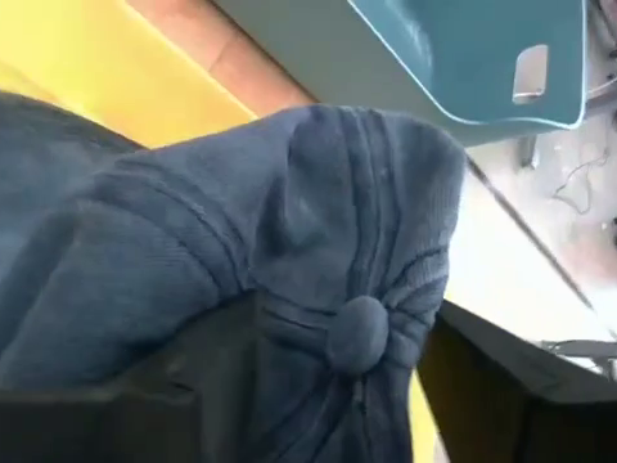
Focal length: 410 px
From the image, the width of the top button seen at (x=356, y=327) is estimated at 1 centimetre.
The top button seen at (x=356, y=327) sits 8 centimetres from the camera.
